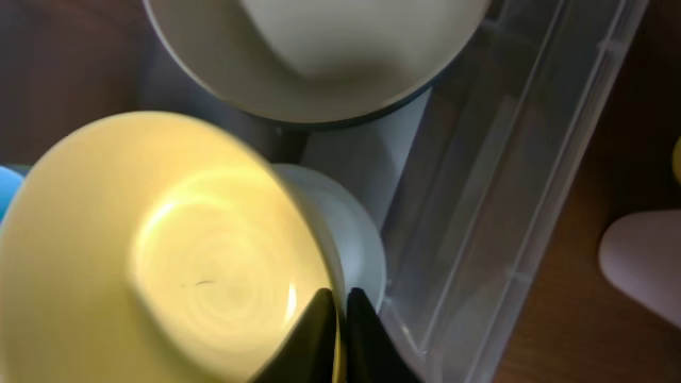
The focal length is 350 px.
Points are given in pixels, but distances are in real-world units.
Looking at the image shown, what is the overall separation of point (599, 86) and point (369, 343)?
27.0 centimetres

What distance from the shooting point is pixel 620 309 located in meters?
0.241

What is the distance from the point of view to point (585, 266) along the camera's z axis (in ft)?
0.795

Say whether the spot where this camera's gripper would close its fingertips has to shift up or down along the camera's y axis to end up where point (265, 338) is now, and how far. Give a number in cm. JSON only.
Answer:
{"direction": "down", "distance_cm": 2.5}

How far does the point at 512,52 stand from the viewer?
24.5 cm

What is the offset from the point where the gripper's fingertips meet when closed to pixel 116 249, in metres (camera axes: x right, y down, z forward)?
(-0.090, -0.011, 0.044)

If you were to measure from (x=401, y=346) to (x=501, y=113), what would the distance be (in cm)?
18.4

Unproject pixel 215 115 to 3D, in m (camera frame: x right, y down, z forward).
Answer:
(-0.091, -0.056, 0.258)

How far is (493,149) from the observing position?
0.247m

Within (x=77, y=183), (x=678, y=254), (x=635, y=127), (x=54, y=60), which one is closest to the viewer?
(x=77, y=183)

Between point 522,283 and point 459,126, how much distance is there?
0.122m

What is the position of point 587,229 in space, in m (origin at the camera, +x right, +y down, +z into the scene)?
(0.177, 0.028, 0.242)

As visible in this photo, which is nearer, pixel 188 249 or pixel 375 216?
pixel 188 249

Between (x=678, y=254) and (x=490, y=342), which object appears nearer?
(x=678, y=254)

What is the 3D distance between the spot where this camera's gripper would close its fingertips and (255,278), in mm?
53

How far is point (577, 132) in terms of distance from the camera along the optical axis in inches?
9.52

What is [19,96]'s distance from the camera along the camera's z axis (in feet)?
0.897

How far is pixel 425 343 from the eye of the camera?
252 mm

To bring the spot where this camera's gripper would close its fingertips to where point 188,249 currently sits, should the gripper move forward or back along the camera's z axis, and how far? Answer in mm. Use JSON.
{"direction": "forward", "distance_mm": 46}

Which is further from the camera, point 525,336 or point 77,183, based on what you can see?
point 525,336

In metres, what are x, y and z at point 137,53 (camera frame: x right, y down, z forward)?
(-0.154, -0.105, 0.264)

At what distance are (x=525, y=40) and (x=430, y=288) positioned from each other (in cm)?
19.0

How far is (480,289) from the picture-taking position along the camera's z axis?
0.248m

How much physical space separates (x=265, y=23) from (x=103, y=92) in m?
0.146

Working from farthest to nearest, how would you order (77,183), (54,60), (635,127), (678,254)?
(54,60), (635,127), (678,254), (77,183)

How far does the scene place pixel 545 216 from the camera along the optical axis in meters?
0.244

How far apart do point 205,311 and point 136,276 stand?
0.033 meters
